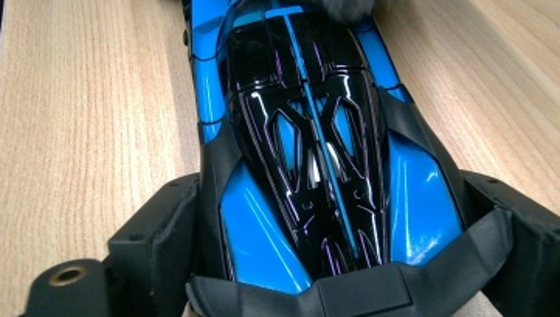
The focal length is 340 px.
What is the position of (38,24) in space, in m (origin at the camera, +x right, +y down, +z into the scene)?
(-0.109, -0.061, 0.159)

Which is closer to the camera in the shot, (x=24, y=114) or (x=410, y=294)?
(x=410, y=294)

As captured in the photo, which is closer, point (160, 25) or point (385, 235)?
point (385, 235)

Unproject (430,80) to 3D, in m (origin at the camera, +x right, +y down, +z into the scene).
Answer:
(0.060, -0.031, 0.132)

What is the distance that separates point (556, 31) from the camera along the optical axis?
142 mm

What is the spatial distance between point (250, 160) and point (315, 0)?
50 millimetres

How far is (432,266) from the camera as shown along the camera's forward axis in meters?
0.06

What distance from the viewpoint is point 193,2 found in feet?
0.35

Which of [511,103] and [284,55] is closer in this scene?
[284,55]

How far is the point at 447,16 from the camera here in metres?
0.15

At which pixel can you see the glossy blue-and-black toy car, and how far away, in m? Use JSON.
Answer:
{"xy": [320, 137], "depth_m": 0.078}

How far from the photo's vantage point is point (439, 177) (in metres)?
0.07

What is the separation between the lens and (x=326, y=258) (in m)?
0.07

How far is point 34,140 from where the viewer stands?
0.13m

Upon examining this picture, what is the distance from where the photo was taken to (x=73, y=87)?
14.0 cm

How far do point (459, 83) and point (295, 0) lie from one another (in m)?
0.08

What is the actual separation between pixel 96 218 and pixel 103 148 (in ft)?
0.09

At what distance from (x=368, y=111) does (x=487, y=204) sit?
3.4 cm
